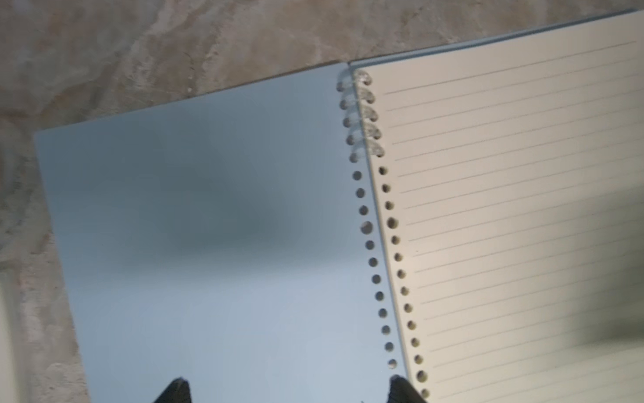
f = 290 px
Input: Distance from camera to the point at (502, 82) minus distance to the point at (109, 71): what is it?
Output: 3.1 centimeters.
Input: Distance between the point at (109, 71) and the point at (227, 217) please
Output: 10.3 centimeters.
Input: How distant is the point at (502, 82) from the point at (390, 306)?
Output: 14.0 centimeters.
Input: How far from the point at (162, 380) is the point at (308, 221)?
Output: 12.1 centimeters.
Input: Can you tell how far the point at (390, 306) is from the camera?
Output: 17.7 centimeters.
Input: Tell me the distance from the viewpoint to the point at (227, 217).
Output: 16.6 centimeters.
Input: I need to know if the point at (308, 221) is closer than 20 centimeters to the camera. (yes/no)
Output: Yes.
